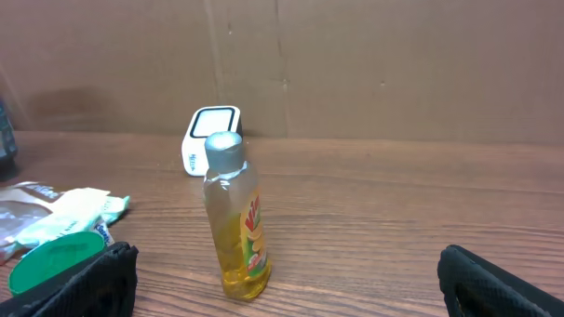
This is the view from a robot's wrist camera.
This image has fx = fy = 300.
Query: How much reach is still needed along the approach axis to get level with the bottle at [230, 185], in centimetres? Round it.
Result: Approximately 14 cm.
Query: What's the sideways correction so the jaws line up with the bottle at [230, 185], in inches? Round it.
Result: 2 in left.
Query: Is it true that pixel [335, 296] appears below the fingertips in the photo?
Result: Yes.
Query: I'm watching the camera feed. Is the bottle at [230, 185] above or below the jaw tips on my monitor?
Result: Above.
